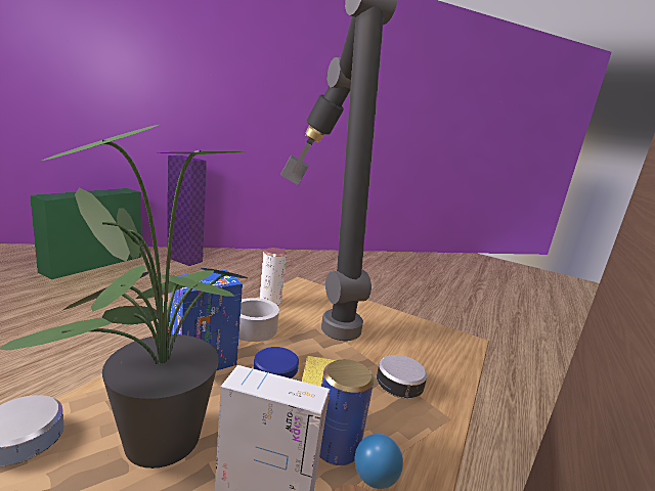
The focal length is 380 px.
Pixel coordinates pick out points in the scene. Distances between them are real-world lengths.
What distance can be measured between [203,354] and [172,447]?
0.11m

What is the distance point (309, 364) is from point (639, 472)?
440 mm

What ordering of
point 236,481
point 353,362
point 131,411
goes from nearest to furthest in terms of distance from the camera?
point 236,481, point 131,411, point 353,362

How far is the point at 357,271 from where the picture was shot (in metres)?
0.77

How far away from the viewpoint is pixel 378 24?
693 mm

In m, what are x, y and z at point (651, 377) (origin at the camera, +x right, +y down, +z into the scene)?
(0.373, 0.153, 0.434)

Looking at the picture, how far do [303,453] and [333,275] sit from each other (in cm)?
45.4

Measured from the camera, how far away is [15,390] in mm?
1575

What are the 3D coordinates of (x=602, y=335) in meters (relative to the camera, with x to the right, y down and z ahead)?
(0.477, 0.155, 0.654)

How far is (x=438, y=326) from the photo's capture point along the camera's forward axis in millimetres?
911

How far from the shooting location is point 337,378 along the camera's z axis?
47.0cm

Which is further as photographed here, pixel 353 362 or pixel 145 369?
pixel 353 362

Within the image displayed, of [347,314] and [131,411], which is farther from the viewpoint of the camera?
[347,314]

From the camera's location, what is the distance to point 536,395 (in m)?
2.02

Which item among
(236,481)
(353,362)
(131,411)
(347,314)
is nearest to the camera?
(236,481)

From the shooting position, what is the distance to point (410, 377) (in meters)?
0.64

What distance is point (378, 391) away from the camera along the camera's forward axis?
0.65m

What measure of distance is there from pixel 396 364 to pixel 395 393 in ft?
0.17

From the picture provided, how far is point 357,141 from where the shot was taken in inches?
28.52

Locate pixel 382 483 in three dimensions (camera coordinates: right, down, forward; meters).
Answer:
(0.065, 0.281, 0.444)

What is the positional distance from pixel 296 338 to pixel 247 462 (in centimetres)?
41.5

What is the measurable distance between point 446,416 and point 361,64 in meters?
0.63
